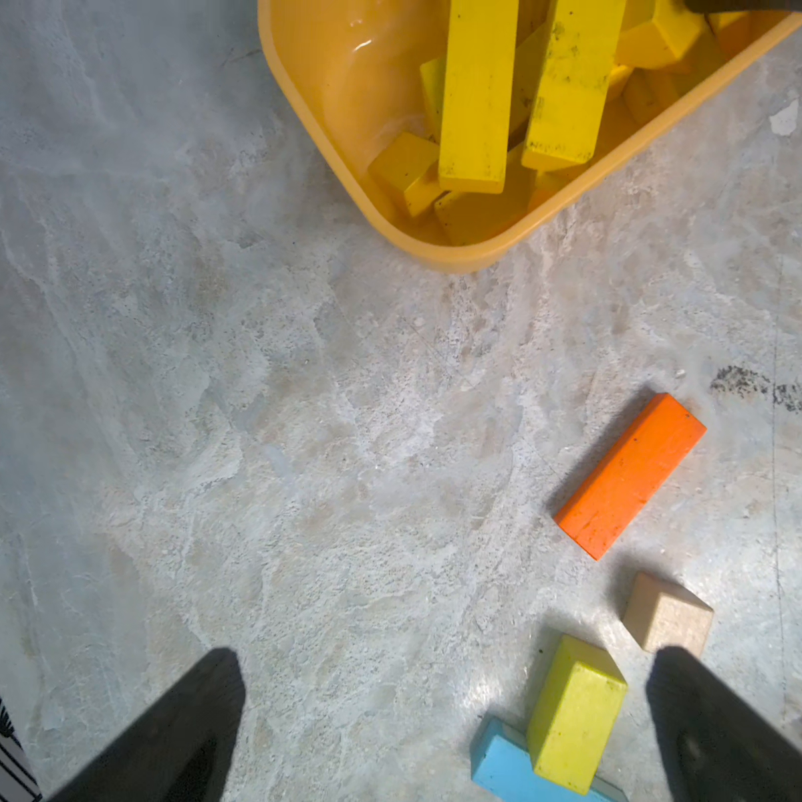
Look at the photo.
alignment move for the yellow brick located at [468, 62] (meters)? Number only. Use signs: + is right and down.
=> [0.010, -0.124]
Give the two-axis move, ignoring depth, that centers the gripper on the short yellow block located at [583, 692]. (in meters) Number only. Positive means right and down.
=> [0.069, 0.132]
is the gripper right of the orange bar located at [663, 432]
(Y/N)
=> N
What forward advance puts the fingertips level with the yellow brick located at [468, 62] (meters)? Number only.
=> 0.172
